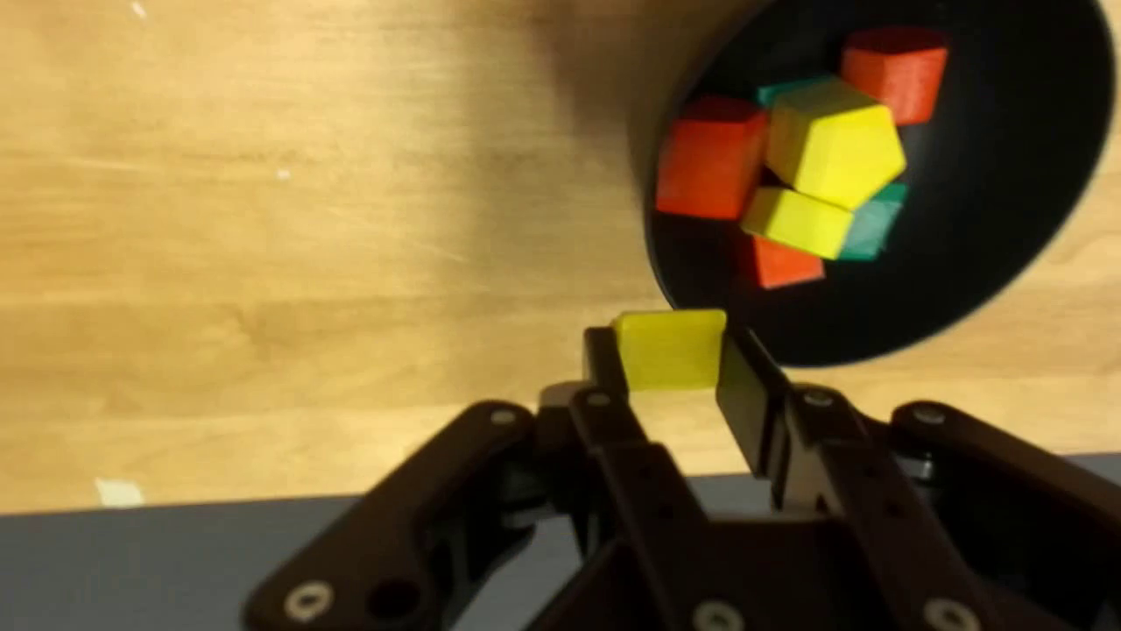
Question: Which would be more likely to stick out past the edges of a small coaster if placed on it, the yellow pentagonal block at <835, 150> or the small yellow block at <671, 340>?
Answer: The yellow pentagonal block.

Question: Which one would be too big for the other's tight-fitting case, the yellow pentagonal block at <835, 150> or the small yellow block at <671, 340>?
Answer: The yellow pentagonal block.

